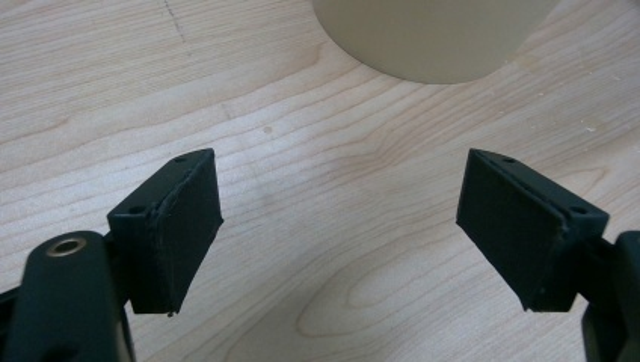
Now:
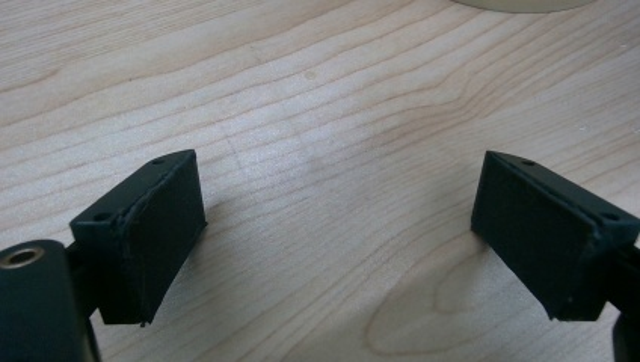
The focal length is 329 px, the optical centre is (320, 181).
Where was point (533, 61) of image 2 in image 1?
[435, 122]
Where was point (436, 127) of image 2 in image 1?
[359, 172]
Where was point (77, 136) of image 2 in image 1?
[85, 174]
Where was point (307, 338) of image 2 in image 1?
[256, 325]
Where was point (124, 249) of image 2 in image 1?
on the gripper
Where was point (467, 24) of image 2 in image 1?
[389, 91]
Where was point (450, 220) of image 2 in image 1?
[363, 242]
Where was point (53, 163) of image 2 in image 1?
[66, 196]
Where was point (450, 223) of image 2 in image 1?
[363, 245]
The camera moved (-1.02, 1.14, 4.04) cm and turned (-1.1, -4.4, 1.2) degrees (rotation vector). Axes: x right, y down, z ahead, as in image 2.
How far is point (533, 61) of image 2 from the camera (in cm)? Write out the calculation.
Match in image 1: (435, 122)
Lens distortion: small
With the camera's turn undone = (435, 122) rotated by (1.1, 4.4, -1.2) degrees = (463, 111)
Parallax in x = 463 - 533 = -70 px
Pixels from centre = 463 - 320 = 143 px
Depth = (focal length * move right - pixels from centre * move ahead) / parallax = (329 * (-1.02) - 143 * 4.04) / (-70) = (-335.58 - 577.72) / (-70) = -913.3 / (-70) = 13.0 cm
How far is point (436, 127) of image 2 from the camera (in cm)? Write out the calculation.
Match in image 1: (359, 172)
Lens distortion: small
With the camera's turn undone = (359, 172) rotated by (1.1, 4.4, -1.2) degrees = (385, 164)
Parallax in x = 385 - 436 = -51 px
Pixels from centre = 385 - 320 = 65 px
Depth = (focal length * move right - pixels from centre * move ahead) / parallax = (329 * (-1.02) - 65 * 4.04) / (-51) = (-335.58 - 262.6) / (-51) = -598.18 / (-51) = 11.7 cm
